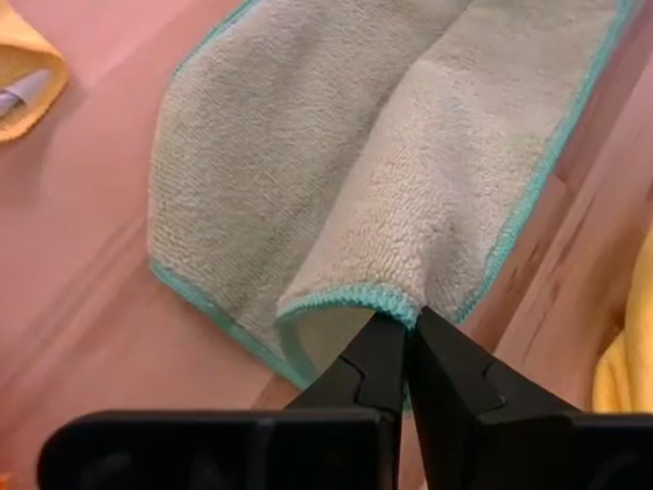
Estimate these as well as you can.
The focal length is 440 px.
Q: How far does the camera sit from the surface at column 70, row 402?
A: Its depth is about 17.0 cm.
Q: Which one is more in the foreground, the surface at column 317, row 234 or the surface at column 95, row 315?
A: The surface at column 95, row 315 is nearer the lens.
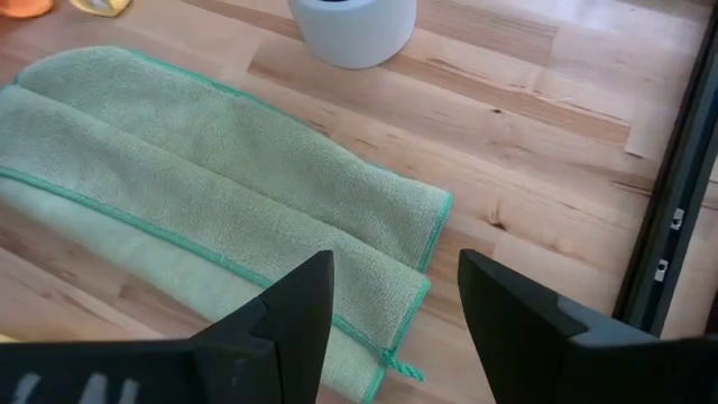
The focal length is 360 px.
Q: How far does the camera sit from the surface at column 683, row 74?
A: Its depth is about 27.3 cm.
